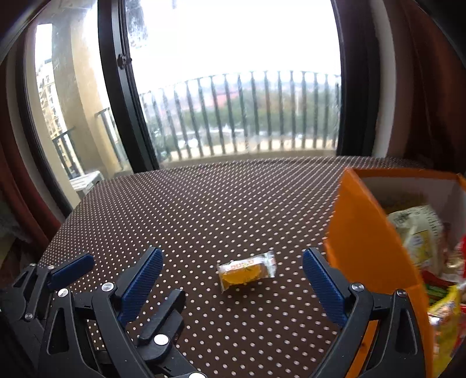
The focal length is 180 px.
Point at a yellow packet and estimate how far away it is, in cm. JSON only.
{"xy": [258, 267], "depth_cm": 18.4}
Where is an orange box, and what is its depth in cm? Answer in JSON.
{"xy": [363, 244], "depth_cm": 11.5}
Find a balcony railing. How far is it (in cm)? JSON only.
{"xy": [256, 110], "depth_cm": 54.7}
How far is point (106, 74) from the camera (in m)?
0.341
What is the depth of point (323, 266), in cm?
8.3
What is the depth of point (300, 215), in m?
0.263
